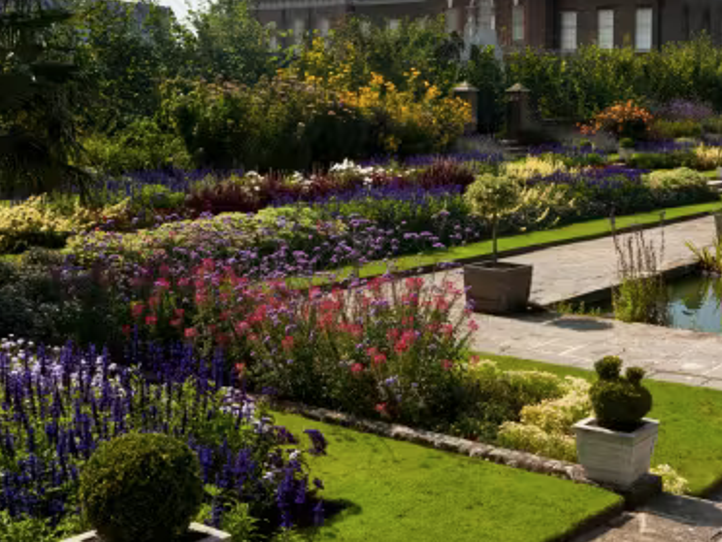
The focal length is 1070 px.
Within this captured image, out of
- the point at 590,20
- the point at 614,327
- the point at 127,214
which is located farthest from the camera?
the point at 590,20

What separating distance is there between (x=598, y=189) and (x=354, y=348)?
44.0 ft

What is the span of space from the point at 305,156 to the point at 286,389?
1251 centimetres

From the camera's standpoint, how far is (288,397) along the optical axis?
7938mm

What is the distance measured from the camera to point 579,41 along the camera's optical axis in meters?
50.7

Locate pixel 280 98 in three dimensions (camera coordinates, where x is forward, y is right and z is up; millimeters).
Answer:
(20504, -1507, 3288)

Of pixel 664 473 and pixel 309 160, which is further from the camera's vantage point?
pixel 309 160

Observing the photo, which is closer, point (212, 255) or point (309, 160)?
point (212, 255)

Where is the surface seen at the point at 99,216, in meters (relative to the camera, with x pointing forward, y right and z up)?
(15.14, -3.51, 0.76)

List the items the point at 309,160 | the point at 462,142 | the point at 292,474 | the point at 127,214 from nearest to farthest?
the point at 292,474, the point at 127,214, the point at 309,160, the point at 462,142

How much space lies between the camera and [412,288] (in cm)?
878

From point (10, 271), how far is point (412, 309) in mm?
5033

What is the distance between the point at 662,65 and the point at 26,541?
34.6 meters

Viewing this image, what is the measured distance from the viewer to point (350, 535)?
549 centimetres

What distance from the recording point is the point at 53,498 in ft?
17.4

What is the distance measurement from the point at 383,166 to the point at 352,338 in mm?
12267

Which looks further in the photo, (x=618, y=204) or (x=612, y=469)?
(x=618, y=204)

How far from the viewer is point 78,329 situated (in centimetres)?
922

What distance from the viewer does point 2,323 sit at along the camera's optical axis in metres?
9.93

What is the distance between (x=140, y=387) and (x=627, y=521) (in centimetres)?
278

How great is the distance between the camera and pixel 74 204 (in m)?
15.1

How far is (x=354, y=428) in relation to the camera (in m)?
7.26

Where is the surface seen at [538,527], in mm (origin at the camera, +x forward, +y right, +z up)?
(5471, 904, -1293)
